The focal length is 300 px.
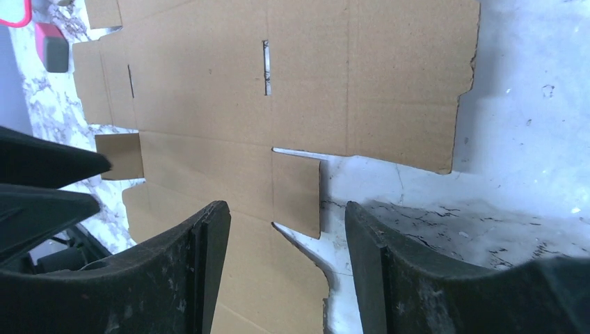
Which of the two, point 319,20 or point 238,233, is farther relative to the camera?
point 238,233

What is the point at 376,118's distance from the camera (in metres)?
0.14

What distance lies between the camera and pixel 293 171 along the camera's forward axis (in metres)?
0.18

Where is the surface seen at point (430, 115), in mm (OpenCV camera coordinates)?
(54, -22, 123)

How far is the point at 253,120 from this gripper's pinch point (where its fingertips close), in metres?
0.07

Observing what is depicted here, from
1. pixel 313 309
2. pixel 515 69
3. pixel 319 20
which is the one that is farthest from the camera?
pixel 313 309

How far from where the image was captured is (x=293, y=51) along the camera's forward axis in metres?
0.16

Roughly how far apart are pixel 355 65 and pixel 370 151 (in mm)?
40

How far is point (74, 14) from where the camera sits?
0.33 m

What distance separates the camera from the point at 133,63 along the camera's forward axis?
0.881 ft

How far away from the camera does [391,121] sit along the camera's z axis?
133 millimetres

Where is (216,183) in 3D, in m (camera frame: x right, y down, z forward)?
(-0.061, 0.011, 0.227)

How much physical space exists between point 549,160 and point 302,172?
0.357ft

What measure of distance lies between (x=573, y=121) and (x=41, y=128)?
704 mm

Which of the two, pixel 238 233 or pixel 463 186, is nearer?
pixel 463 186

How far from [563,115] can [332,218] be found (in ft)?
0.35

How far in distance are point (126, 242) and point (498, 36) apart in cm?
42.3

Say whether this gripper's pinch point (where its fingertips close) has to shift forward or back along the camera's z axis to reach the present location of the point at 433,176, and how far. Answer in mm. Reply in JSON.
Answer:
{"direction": "back", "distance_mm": 22}

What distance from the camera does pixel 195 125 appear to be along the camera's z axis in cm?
22.8

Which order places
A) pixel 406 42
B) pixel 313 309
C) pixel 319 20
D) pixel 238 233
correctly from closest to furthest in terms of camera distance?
pixel 406 42
pixel 319 20
pixel 313 309
pixel 238 233

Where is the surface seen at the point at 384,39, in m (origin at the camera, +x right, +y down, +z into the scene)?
(0.037, -0.055, 0.128)

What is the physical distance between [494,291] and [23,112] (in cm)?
80.9

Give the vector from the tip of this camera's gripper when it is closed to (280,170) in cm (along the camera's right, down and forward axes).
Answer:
(-0.5, -1.8, 3.3)

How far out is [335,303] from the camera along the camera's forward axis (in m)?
0.18

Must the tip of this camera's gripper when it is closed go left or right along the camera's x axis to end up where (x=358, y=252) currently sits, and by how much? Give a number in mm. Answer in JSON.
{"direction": "right", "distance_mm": 28}

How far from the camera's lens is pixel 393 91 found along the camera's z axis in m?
0.13

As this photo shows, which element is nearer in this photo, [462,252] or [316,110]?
[462,252]
